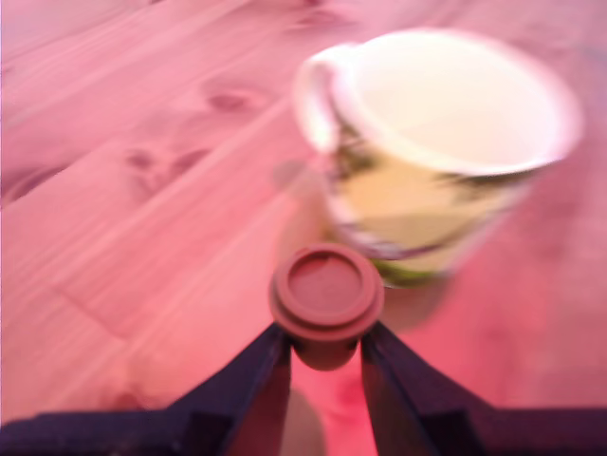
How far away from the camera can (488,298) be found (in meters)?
0.20

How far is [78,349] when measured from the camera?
0.543 ft

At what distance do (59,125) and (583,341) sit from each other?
0.928 feet

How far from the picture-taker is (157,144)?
0.23 m

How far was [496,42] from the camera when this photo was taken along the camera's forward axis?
345mm

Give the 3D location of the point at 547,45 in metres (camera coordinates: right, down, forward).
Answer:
(0.198, -0.153, 0.352)

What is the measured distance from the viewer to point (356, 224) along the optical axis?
0.17m

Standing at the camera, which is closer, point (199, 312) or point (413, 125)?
point (199, 312)

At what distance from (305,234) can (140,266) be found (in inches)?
3.03

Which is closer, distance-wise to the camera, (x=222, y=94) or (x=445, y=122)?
(x=445, y=122)

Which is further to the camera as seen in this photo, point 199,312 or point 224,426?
point 199,312

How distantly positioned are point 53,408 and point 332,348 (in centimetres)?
11.3

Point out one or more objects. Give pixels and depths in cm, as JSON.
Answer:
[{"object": "dark brown capsule", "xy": [326, 296], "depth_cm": 10.0}]

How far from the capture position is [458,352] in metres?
0.18

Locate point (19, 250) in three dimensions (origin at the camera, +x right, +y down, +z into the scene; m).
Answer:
(-0.125, 0.008, 0.188)

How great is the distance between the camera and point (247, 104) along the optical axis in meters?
0.26

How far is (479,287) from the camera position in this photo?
0.20 metres

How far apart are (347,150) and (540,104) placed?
0.253ft
